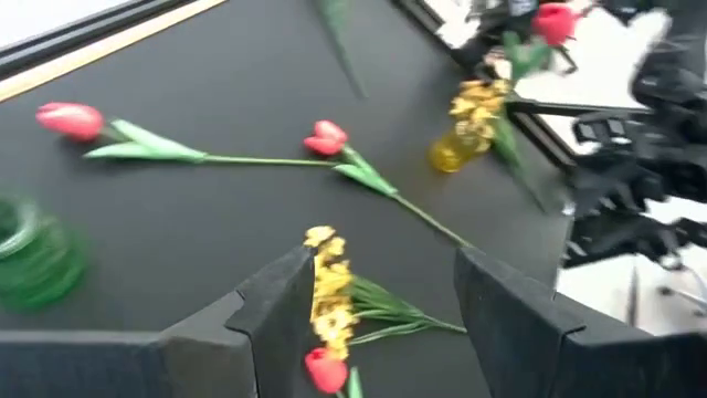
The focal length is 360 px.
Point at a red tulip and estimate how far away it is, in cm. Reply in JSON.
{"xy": [74, 119], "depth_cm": 35.7}
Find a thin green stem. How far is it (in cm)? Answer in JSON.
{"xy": [217, 159], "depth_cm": 43.8}
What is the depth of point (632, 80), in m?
0.427
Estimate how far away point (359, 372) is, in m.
0.418
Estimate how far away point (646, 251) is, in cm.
40.8
